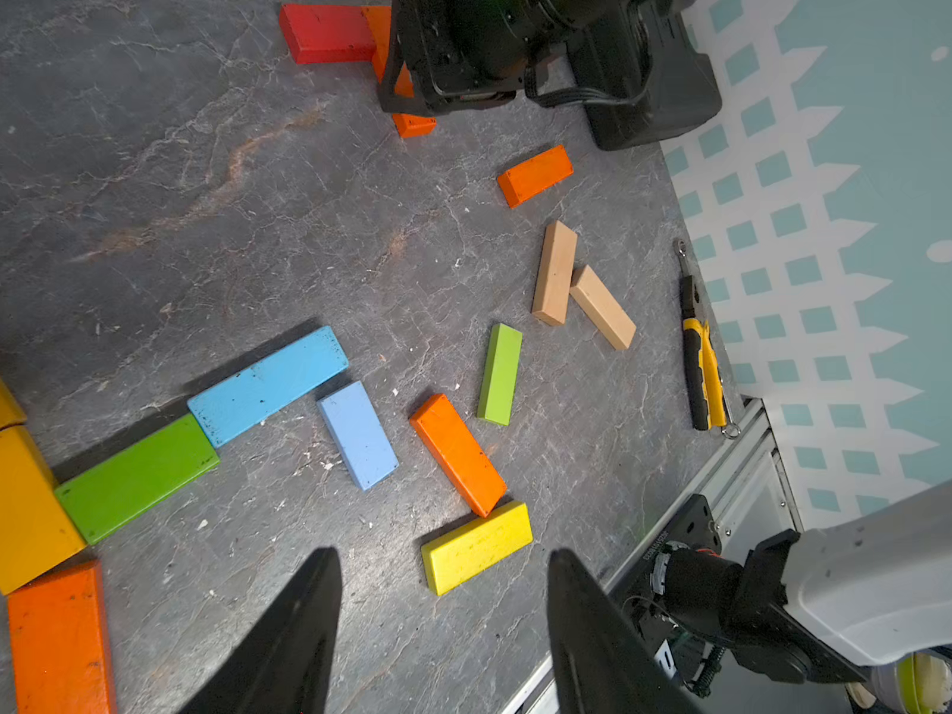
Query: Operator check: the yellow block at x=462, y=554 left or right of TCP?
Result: Easy: right.
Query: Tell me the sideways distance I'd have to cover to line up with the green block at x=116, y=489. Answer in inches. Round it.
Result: Estimate: 6 inches left.
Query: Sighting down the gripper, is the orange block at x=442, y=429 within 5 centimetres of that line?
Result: No
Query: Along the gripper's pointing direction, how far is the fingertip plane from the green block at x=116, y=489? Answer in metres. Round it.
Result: I'd say 0.08 metres.
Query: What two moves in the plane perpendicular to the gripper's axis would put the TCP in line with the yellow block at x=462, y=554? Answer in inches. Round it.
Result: Move the gripper 1 inch right and 6 inches down.
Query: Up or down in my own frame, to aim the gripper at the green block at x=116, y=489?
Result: In gripper coordinates, the vertical direction toward the green block at x=116, y=489 is down.
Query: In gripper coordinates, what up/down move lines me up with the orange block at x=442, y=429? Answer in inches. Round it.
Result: The up/down move of the end effector in its own frame that lines it up with the orange block at x=442, y=429 is 4 inches down.
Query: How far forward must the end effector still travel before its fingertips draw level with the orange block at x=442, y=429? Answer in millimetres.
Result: Estimated 167 millimetres.
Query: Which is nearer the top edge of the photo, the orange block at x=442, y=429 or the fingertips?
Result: The orange block at x=442, y=429 is closer to the top edge than the fingertips.
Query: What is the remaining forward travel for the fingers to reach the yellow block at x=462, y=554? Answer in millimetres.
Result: Approximately 125 millimetres.
